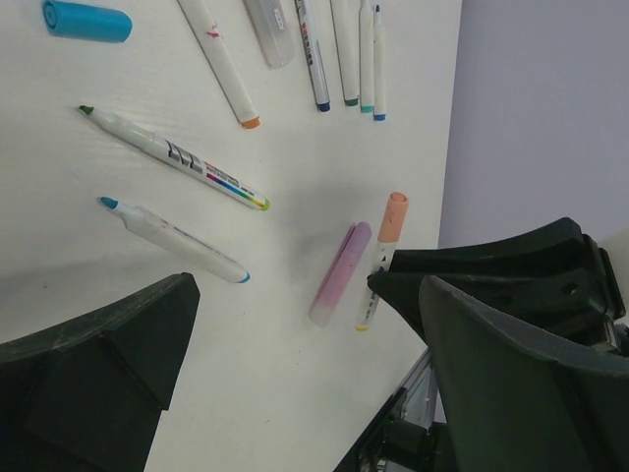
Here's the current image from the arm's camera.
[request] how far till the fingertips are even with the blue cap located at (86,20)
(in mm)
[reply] 82 millimetres
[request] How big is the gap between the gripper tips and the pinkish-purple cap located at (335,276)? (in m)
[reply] 0.229 metres
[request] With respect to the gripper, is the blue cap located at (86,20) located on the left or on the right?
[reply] left
